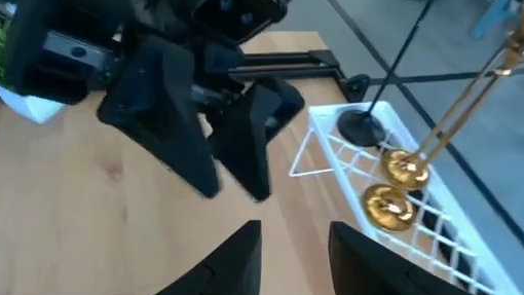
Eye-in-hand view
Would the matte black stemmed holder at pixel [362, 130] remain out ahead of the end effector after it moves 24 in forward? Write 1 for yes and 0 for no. 0
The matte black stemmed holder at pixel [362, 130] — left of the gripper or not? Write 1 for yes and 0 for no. 0
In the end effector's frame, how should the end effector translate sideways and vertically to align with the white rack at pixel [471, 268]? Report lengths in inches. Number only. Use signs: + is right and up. [9.1, -7.3]
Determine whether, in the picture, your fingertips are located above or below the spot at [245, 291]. above
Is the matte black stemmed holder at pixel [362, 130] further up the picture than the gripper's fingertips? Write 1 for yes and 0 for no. 1
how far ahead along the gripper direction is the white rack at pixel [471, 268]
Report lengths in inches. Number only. 9.4
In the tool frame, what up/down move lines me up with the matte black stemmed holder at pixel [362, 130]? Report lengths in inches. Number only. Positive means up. -1.7
